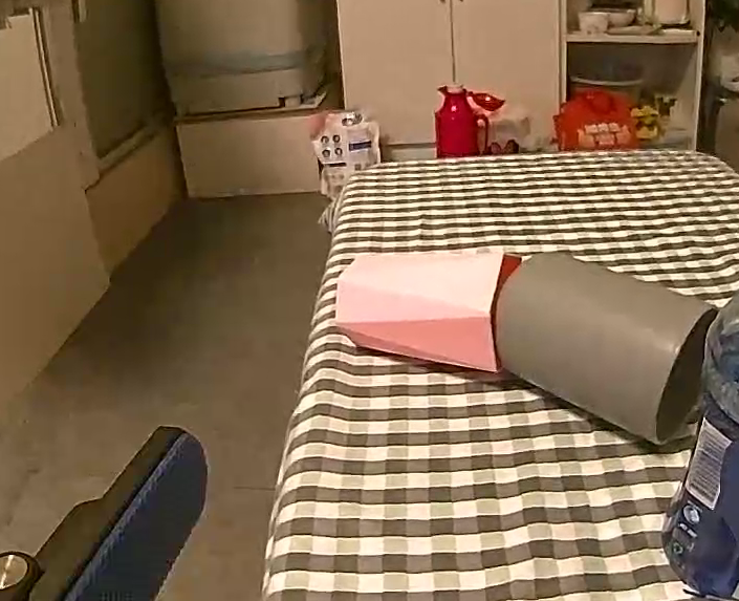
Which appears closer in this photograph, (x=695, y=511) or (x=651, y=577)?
(x=695, y=511)

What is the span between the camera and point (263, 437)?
3.567 feet

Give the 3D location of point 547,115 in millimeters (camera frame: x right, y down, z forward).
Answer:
(553, -579, 1913)

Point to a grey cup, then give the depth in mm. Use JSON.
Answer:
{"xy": [601, 357], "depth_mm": 272}

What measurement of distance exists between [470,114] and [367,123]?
0.386m

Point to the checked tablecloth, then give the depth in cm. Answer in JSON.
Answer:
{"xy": [485, 596], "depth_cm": 22.8}

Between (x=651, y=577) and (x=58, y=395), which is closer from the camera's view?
(x=651, y=577)

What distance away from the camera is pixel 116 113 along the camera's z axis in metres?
1.701

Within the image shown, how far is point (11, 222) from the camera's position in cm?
119.6

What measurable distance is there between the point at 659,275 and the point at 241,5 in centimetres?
170.6

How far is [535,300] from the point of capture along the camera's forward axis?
0.986 ft

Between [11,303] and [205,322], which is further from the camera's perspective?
[205,322]

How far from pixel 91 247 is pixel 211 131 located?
2.098 feet

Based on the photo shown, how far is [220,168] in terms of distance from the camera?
6.679ft

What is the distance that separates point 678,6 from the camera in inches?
71.25

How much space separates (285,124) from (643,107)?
119.0cm

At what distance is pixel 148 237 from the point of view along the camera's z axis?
6.124 ft

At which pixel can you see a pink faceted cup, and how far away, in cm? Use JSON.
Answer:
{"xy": [424, 306], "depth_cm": 33.1}

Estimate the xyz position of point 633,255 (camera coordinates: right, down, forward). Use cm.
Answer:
(19.2, -3.2, 44.4)

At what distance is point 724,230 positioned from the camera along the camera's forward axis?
462 mm
